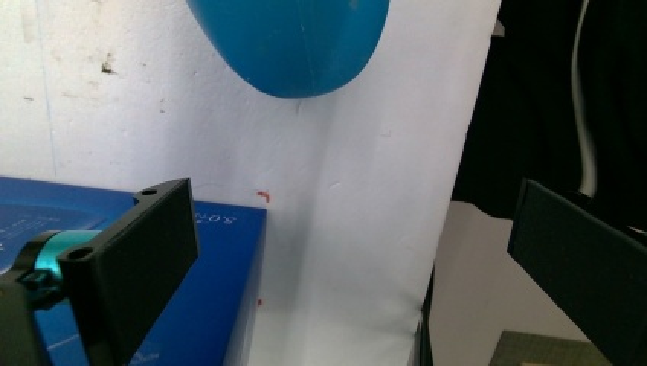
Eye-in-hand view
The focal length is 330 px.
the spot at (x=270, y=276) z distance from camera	0.273 metres
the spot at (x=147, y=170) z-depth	0.242 metres
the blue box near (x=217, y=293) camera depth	0.151 metres
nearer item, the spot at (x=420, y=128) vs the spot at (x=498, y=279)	The spot at (x=420, y=128)
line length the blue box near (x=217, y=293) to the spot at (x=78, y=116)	0.174 metres
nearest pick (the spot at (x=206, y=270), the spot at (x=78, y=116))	The spot at (x=206, y=270)
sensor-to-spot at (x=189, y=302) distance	0.142 metres
